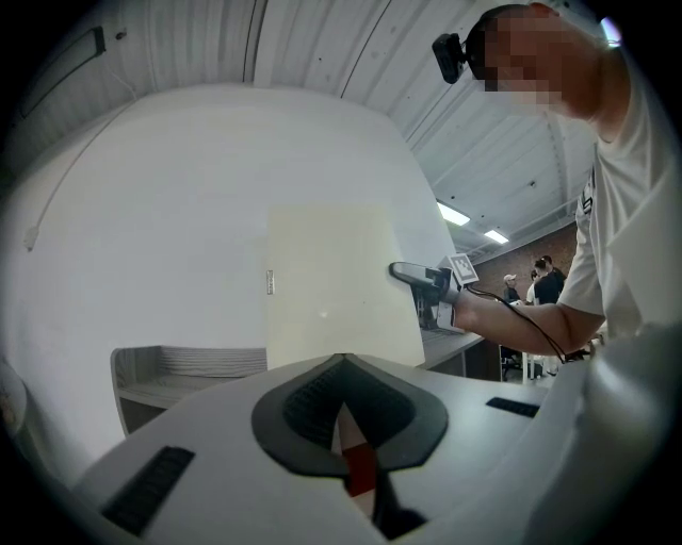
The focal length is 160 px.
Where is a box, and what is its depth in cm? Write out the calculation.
Location: (336, 288)
Endpoints: (267, 286), (403, 283)
Apparent size = sqrt((403 - 267)^2 + (286 - 283)^2) = 136 px
Real size: about 22.2 cm
Distance from the camera = focal length * real size / apparent size = 160 * 22.2 / 136 = 26.1 cm
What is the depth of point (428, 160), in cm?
148.4
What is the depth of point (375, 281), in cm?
26.3
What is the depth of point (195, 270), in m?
0.279
